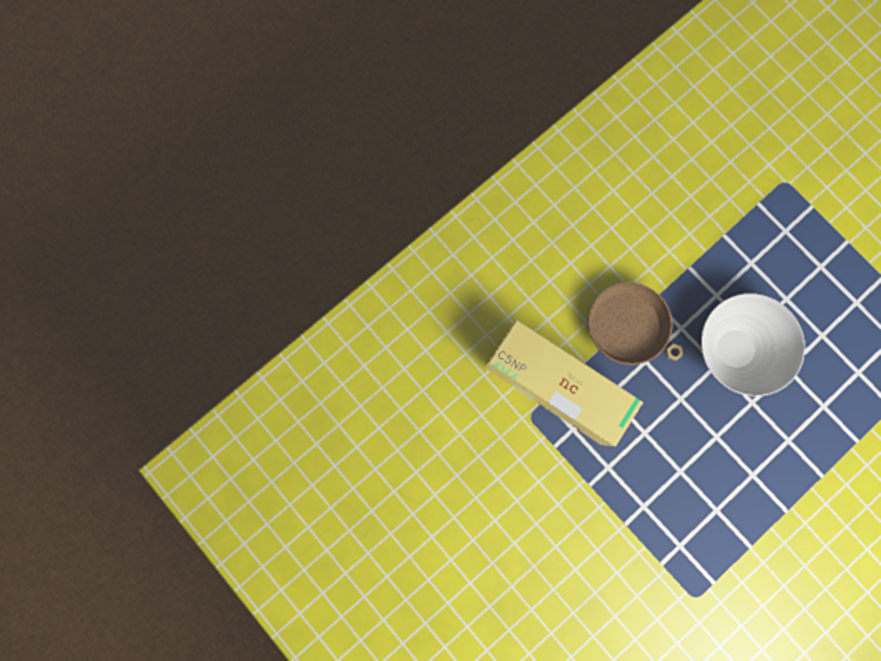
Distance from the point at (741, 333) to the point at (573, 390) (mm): 224
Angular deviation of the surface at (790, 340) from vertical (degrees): 32
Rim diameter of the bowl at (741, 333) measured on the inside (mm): 108
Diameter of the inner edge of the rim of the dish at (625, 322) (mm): 89
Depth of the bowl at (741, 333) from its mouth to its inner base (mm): 44
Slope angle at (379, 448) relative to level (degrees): 0
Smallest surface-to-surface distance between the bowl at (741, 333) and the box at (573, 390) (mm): 85
